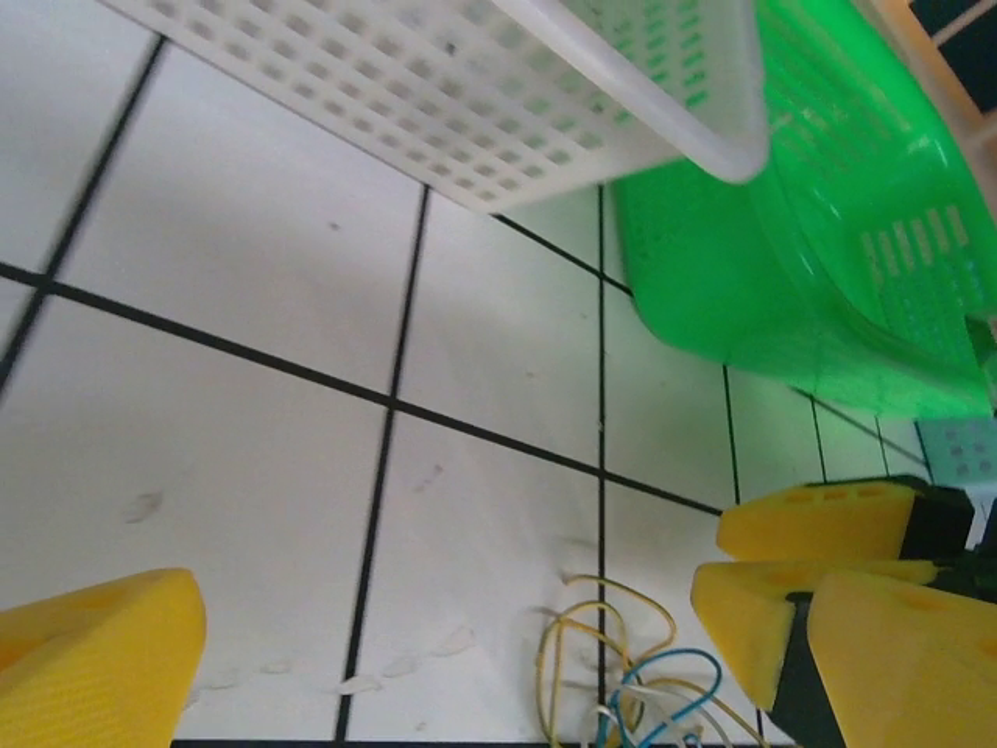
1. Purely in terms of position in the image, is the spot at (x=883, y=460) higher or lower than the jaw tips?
Higher
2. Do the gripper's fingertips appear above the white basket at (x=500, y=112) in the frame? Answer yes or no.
No
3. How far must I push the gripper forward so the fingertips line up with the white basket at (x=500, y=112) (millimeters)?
133 millimeters
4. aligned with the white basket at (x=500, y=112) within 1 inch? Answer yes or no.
No
